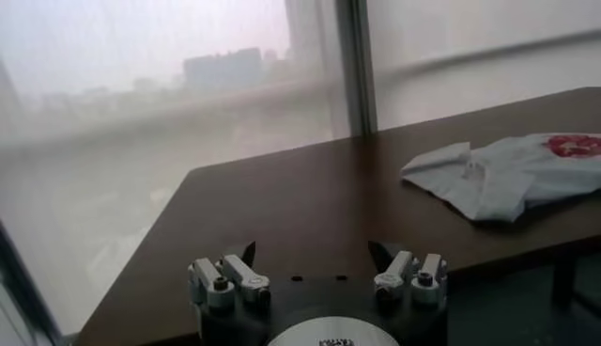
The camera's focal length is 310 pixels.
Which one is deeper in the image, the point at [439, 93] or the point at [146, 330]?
The point at [439, 93].
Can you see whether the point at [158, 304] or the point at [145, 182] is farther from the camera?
The point at [145, 182].
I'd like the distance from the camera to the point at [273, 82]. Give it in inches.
37.7 in.
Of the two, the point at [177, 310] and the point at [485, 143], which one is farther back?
The point at [485, 143].
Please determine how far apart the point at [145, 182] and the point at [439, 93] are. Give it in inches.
40.0 in.
